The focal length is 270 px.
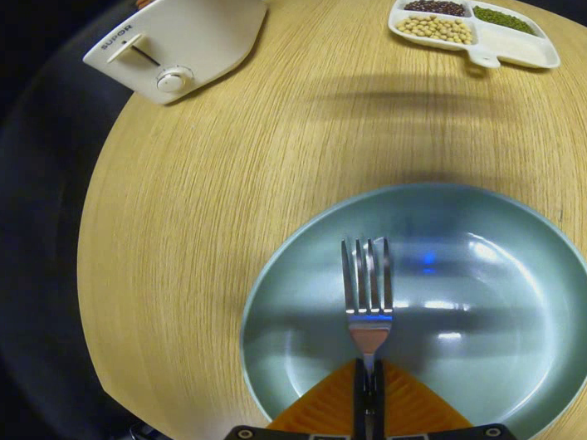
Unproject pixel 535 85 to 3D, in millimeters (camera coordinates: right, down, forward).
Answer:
(173, -138, 126)

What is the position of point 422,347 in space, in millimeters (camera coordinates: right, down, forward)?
(69, 82, 124)

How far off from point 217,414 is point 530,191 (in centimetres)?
31.7

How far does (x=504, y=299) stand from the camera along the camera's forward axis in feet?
0.36

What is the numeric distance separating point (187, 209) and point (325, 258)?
131 millimetres

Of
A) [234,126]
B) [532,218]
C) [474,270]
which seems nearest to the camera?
[532,218]

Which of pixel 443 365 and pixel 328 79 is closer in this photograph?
pixel 443 365

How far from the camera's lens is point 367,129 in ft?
0.56

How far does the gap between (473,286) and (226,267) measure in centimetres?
16.1

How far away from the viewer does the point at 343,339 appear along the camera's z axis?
0.14 m

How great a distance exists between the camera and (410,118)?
0.532ft

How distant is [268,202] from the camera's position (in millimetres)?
186

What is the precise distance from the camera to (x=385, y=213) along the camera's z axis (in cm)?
13.6

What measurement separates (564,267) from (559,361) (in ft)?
0.23

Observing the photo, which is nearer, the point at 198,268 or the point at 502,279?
the point at 502,279

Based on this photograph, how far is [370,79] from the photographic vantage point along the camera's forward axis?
18.1 cm

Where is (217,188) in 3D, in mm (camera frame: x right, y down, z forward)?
(-60, -29, 206)

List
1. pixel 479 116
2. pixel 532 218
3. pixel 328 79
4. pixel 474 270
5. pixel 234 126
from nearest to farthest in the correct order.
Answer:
pixel 532 218 → pixel 474 270 → pixel 479 116 → pixel 328 79 → pixel 234 126

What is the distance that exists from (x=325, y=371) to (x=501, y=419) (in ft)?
0.41

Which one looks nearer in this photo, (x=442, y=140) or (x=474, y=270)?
(x=474, y=270)

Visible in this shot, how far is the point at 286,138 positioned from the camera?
0.636 feet

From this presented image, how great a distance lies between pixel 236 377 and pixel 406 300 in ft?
0.47

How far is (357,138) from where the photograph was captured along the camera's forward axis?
0.568ft
